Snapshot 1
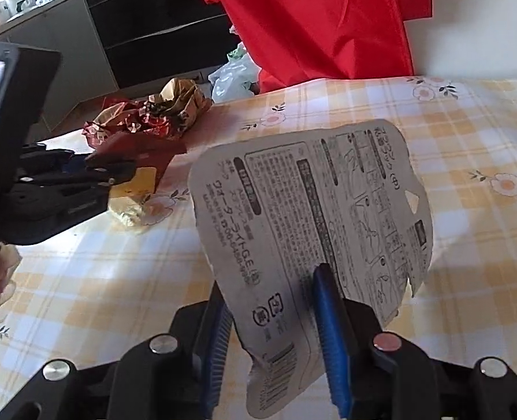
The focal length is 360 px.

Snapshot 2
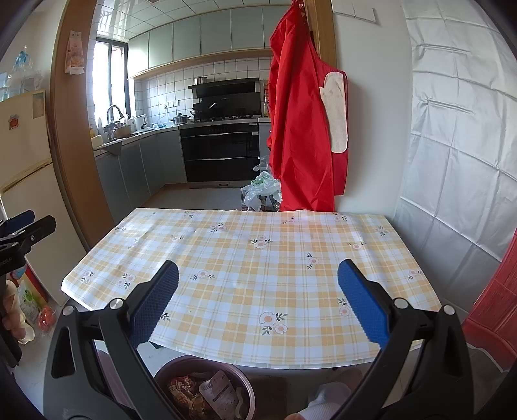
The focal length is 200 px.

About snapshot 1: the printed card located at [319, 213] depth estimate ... 129mm
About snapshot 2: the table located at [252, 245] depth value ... 630mm
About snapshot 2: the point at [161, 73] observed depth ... 2094mm
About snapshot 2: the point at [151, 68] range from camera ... 1828mm
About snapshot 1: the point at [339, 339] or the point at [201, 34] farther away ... The point at [201, 34]
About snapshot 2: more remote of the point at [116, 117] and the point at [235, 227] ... The point at [116, 117]
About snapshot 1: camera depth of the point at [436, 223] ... 241mm
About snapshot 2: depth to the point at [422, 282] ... 405mm
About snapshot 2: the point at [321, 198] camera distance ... 743mm
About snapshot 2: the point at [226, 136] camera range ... 2020mm
